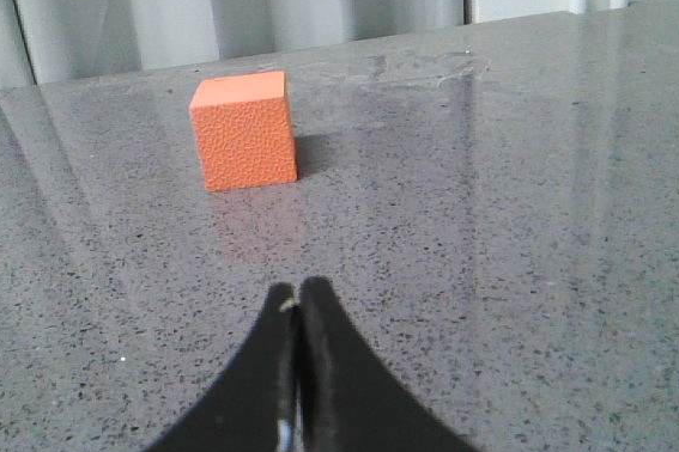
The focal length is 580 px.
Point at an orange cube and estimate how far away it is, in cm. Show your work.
Pixel: (241, 113)
Endpoints: (197, 137), (292, 124)
Apparent span = √((292 − 197)² + (137 − 124)²) = 96 px
True span ≈ 5.9 cm
Distance = focal length × true span ÷ apparent span = 580 × 5.9 ÷ 96 = 35.6 cm
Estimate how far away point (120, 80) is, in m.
0.717
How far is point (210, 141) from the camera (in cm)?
36.0
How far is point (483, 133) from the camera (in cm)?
39.4
